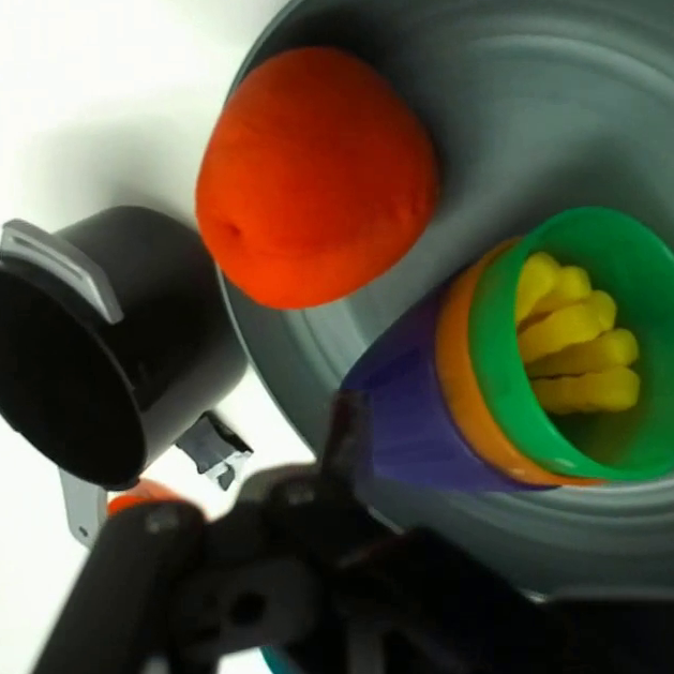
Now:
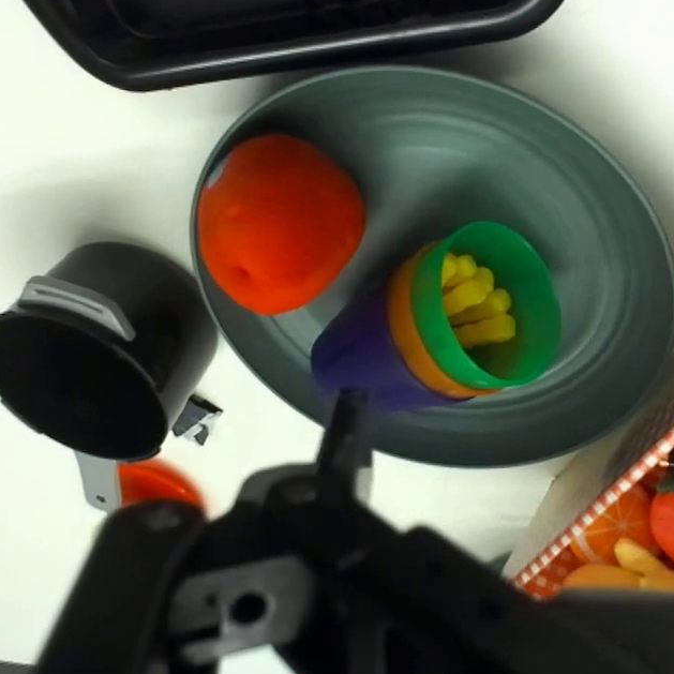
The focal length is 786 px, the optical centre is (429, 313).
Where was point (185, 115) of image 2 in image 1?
[238, 35]
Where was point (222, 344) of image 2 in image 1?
[249, 361]
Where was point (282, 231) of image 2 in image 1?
[296, 174]
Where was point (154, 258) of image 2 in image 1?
[189, 236]
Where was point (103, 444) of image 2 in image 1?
[83, 459]
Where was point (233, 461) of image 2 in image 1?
hidden
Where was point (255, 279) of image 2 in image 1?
[250, 242]
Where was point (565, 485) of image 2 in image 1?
out of view
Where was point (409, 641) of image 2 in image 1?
on the gripper
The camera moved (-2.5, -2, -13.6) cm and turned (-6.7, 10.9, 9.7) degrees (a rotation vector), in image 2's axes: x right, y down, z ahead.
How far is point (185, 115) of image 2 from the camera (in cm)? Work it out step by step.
In image 1: (238, 35)
Lens distortion: small
Without the rotation = (238, 35) rotated by (6.7, -10.9, -9.7) degrees = (-4, -44)
Shift in x = -4 - 185 = -189 px
Pixels from centre = -4 - 429 = -433 px
Depth = (focal length · move right - pixels from centre · move ahead) / shift = (786 · (-2.5) - (-433) · (-13.6)) / (-189) = (-1965 - 5888.8) / (-189) = -7853.8 / (-189) = 41.6 cm
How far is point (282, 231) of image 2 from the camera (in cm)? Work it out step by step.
In image 1: (296, 174)
Lens distortion: small
Without the rotation = (296, 174) rotated by (6.7, -10.9, -9.7) degrees = (97, 106)
Shift in x = 97 - 282 = -185 px
Pixels from centre = 97 - 429 = -332 px
Depth = (focal length · move right - pixels from centre · move ahead) / shift = (786 · (-2.5) - (-332) · (-13.6)) / (-185) = (-1965 - 4515.2) / (-185) = -6480.2 / (-185) = 35.0 cm
